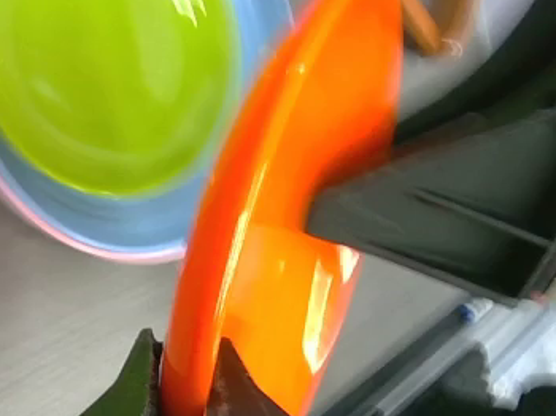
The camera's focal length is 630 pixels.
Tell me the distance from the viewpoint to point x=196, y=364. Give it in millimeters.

97 millimeters

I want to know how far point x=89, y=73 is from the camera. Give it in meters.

0.303 meters

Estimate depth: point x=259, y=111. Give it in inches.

4.1 inches

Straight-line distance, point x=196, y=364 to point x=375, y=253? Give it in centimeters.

12.0 centimeters

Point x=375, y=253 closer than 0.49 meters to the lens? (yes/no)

Yes

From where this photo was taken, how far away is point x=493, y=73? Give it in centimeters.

22.9 centimeters

